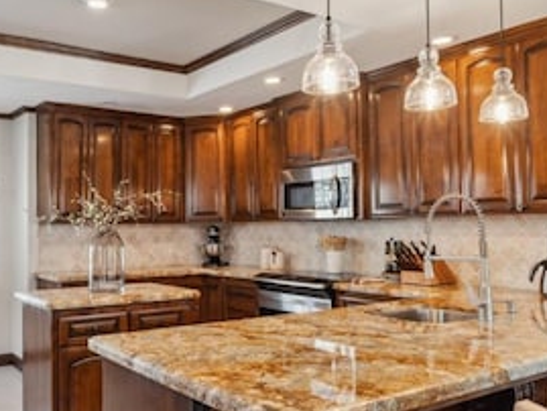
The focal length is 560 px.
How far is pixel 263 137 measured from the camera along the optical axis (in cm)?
515

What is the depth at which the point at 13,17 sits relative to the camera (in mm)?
3508

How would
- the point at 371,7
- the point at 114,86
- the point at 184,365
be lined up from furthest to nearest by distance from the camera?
the point at 114,86, the point at 371,7, the point at 184,365

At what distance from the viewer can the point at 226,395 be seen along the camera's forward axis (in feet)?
4.24

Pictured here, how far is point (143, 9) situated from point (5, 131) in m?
2.54

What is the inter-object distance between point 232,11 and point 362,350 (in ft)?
8.55

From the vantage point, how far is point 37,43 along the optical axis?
3.98 meters

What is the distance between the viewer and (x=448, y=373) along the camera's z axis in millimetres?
1579

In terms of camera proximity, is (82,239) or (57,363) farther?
(82,239)

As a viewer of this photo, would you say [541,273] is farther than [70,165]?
No

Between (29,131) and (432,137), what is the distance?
339 cm

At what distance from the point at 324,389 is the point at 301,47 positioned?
285cm

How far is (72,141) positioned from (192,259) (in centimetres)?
187

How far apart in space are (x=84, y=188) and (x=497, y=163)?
10.6ft

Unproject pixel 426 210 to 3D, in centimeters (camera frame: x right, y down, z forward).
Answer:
(98, 4, 398)

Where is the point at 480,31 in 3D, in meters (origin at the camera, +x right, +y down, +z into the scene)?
(1.16, -1.01, 3.53)

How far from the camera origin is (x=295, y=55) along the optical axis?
386 centimetres

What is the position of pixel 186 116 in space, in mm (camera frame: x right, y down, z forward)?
(-918, -885, 5575)

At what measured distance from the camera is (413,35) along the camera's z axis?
3521 mm

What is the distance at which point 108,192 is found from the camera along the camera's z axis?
4.98 m

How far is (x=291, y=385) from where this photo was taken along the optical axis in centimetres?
140

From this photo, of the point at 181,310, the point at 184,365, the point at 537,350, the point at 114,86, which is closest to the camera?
the point at 184,365

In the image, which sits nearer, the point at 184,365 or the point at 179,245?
the point at 184,365
